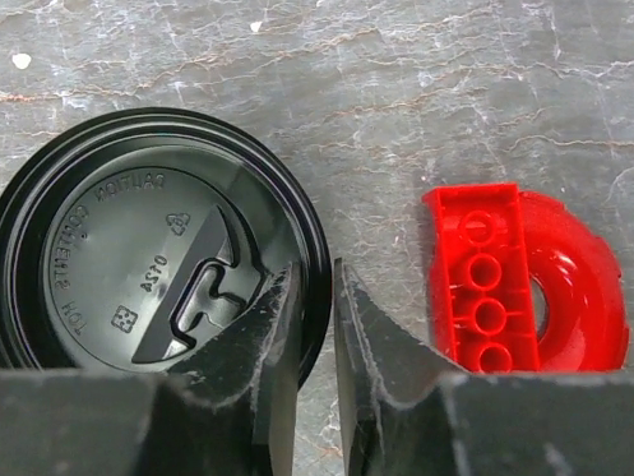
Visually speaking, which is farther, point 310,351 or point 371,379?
point 310,351

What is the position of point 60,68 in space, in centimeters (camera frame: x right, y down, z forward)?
(-10.6, -7.0, 22.6)

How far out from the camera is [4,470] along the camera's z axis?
0.031 meters

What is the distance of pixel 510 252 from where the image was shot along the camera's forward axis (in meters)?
0.202

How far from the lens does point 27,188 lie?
15.2cm

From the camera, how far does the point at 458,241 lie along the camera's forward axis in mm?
203

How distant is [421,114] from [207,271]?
0.120 metres

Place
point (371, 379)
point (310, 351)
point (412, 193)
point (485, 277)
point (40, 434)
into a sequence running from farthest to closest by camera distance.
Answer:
point (412, 193)
point (485, 277)
point (310, 351)
point (371, 379)
point (40, 434)

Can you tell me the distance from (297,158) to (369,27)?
0.065m

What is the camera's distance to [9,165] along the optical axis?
22.2 centimetres

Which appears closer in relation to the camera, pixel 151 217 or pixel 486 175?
pixel 151 217

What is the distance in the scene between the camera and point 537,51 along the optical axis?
0.758 ft

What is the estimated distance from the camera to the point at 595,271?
0.210 m

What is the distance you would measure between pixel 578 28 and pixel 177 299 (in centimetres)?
20.2

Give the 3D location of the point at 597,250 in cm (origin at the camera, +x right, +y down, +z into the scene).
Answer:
(10.9, 0.5, 21.2)

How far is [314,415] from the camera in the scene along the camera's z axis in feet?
0.707

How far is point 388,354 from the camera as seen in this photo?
0.087 m

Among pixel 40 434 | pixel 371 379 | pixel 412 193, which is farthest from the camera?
pixel 412 193

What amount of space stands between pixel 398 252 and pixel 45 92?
0.522 ft

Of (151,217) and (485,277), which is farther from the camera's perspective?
(485,277)

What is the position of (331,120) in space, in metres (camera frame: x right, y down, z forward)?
(0.006, -0.049, 0.226)

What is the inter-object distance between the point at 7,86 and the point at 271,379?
209 millimetres

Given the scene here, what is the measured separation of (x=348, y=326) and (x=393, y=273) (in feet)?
0.407
